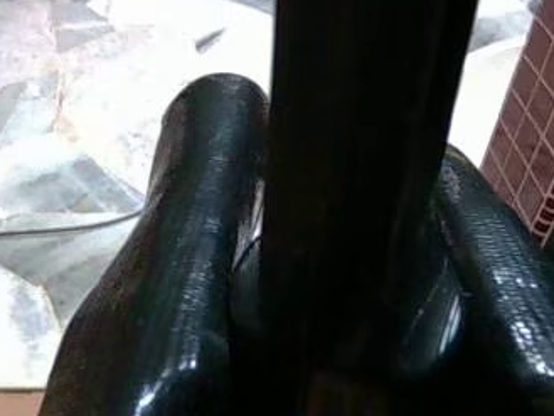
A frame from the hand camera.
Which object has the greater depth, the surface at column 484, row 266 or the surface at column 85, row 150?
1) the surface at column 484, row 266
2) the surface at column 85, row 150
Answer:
2
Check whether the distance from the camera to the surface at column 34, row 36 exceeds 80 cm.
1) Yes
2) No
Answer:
1
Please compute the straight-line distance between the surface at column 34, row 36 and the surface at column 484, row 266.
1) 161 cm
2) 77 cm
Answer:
1
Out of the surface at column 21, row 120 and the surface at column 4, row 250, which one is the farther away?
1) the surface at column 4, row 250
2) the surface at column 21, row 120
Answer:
2
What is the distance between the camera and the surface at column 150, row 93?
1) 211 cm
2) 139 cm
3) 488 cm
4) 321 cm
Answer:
2
